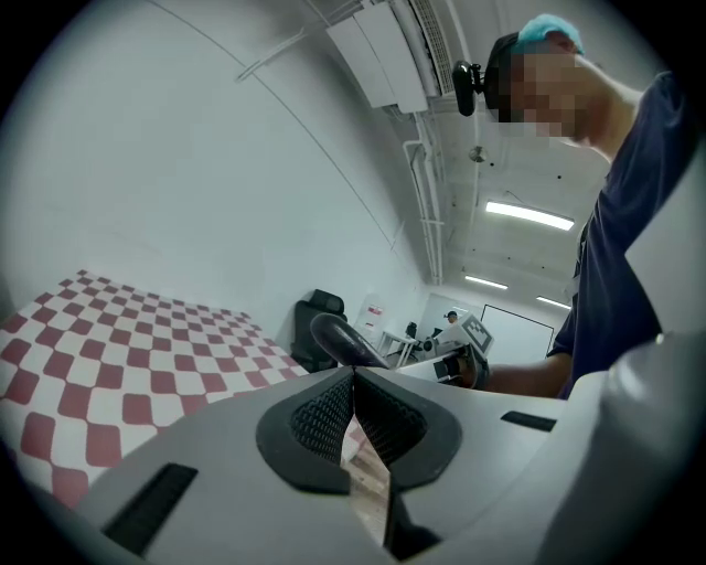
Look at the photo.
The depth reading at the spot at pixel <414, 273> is 3.8 m.
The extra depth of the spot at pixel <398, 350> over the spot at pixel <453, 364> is 4.4 m.
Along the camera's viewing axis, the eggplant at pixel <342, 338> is 0.2 m out.
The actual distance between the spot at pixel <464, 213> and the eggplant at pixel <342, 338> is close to 4.1 m.
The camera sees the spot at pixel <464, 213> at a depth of 3.0 m.
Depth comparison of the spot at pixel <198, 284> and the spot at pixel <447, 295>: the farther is the spot at pixel <447, 295>.
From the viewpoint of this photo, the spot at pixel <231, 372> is 0.4 m away.
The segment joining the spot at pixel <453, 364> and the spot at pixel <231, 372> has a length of 0.6 m.
